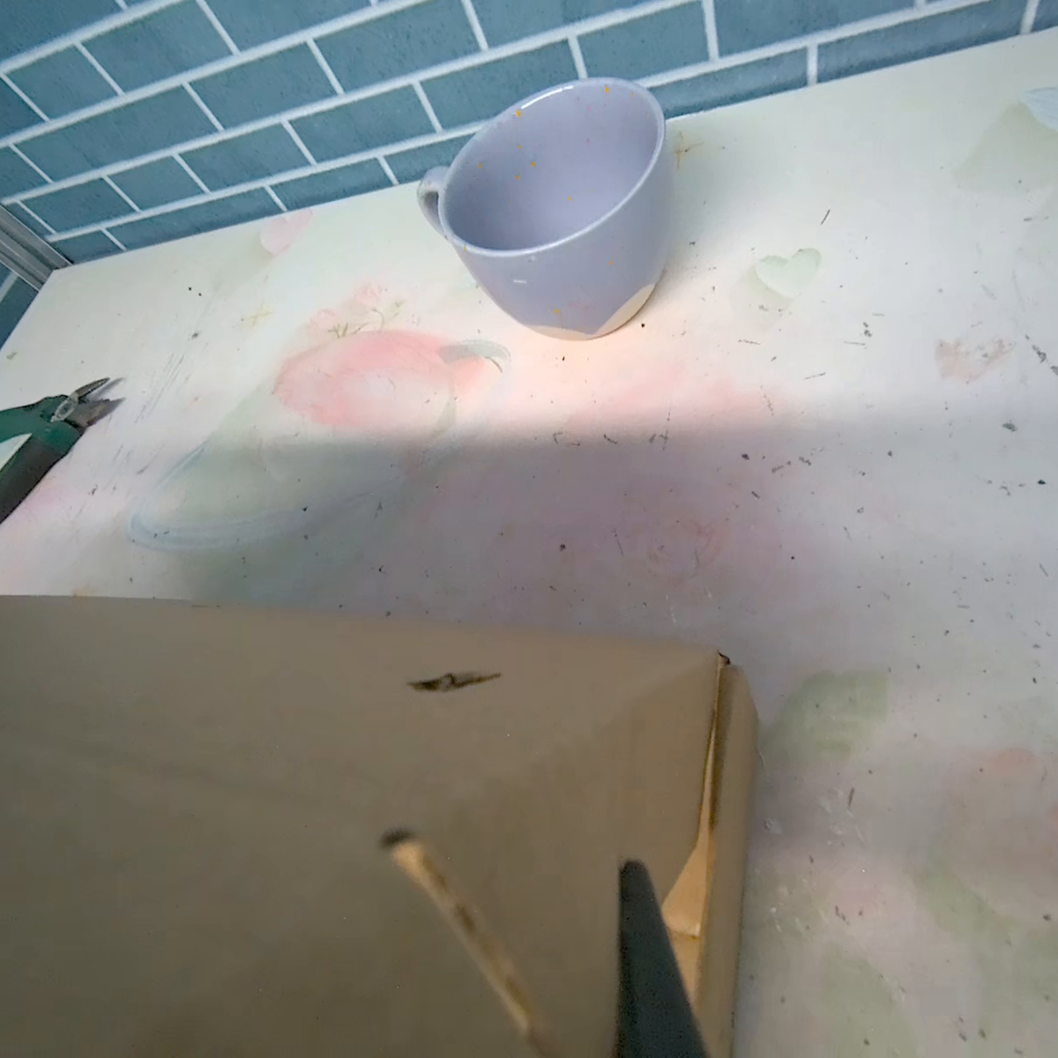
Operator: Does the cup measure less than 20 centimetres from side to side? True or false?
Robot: True.
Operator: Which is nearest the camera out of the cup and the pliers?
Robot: cup
